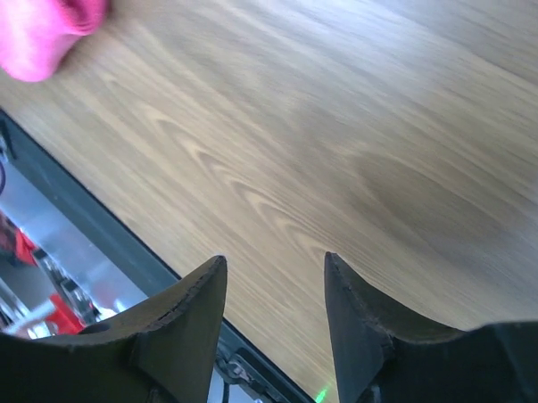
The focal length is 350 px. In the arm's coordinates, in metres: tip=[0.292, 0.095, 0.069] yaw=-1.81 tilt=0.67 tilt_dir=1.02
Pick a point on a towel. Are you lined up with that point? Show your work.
Towel: at (40, 30)
Spot straight below the gripper: (328, 211)
Offset right in the picture: about -0.164 m
Offset up in the picture: about 0.070 m
Picture right, in the arm's axes = (cos(yaw), sin(yaw)) = (cos(-1.81), sin(-1.81)) = (-0.237, -0.972)
Picture up, in the arm's axes = (-sin(yaw), cos(yaw)) = (0.972, -0.237)
Move = offset right * picture right + offset up * picture up = -0.164 * (-0.237, -0.972) + 0.070 * (0.972, -0.237) = (0.107, 0.143) m
Goal = tip + move = (0.292, 0.095) + (0.107, 0.143) = (0.399, 0.238) m
Length of the move = sqrt(0.107^2 + 0.143^2) = 0.179 m
Lined up (within 0.02 m)? 0.179 >= 0.02, so no
